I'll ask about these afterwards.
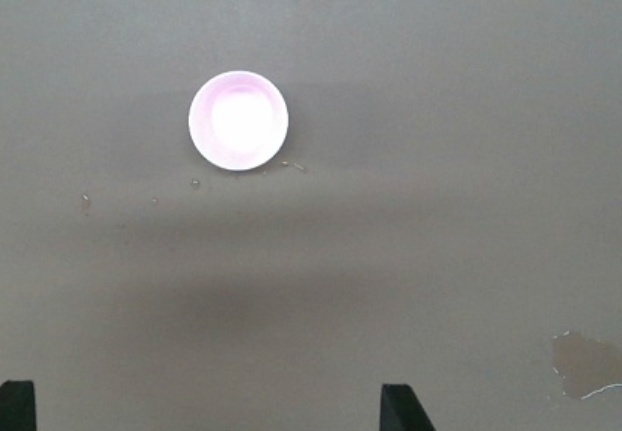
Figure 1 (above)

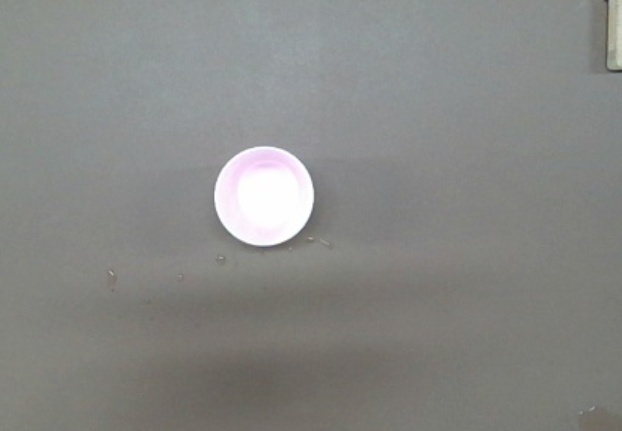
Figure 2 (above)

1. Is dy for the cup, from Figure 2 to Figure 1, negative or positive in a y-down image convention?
Negative.
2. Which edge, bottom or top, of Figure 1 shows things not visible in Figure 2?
Bottom.
